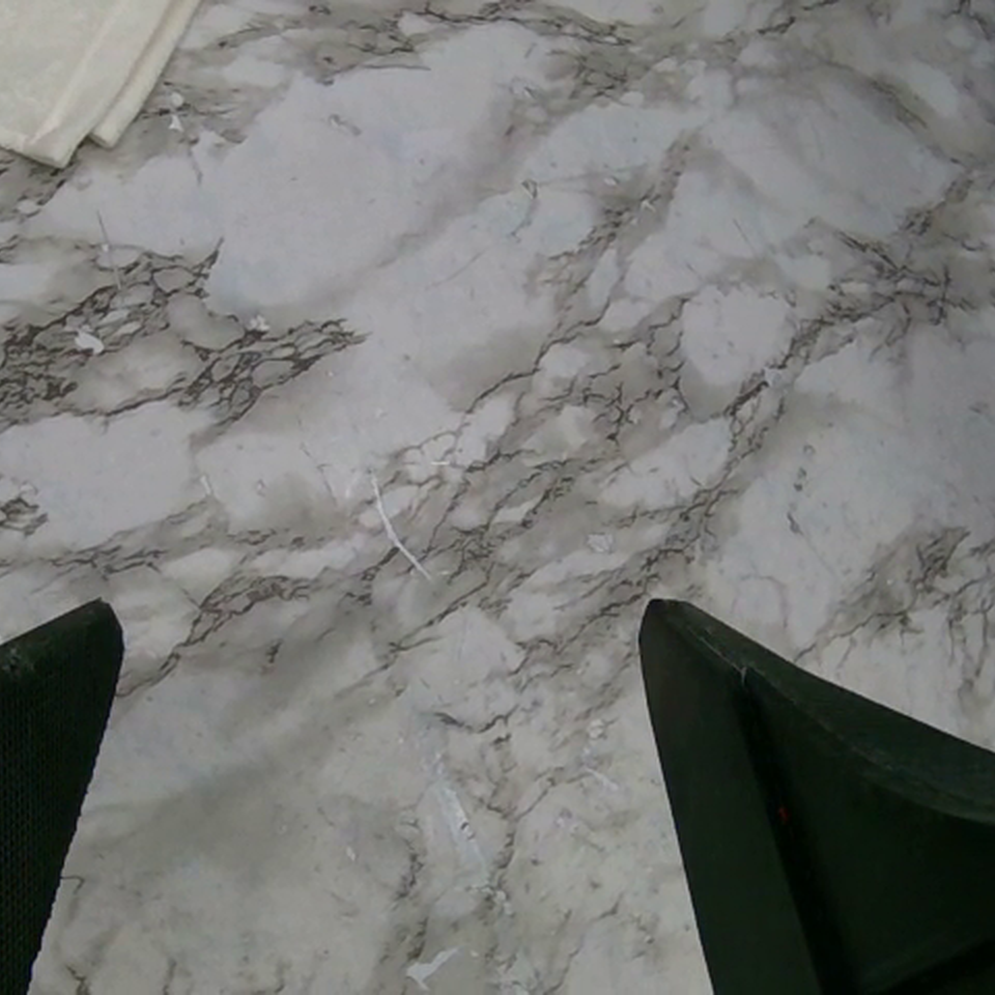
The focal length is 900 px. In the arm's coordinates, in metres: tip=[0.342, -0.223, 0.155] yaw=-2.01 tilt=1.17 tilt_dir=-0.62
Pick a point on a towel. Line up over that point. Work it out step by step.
Towel: pixel (27, 71)
Going straight down, the gripper lands at: (215, 677)
Error right in the image ≈ -0.071 m
Error up in the image ≈ 0.186 m
Image right, in the arm's axes = (cos(yaw), sin(yaw)) = (cos(-2.01), sin(-2.01)) = (-0.425, -0.905)
Image up, in the arm's axes = (-sin(yaw), cos(yaw)) = (0.905, -0.425)
Move = error right × image right + error up × image up = -0.071 × (-0.425, -0.905) + 0.186 × (0.905, -0.425) = (0.199, -0.015) m
Goal = tip + move = (0.342, -0.223) + (0.199, -0.015) = (0.541, -0.238) m
Distance to move = √(0.199² + (-0.015)²) = 0.200 m
Lined up before moving (within 0.02 m)? 0.200 ≥ 0.02, so no
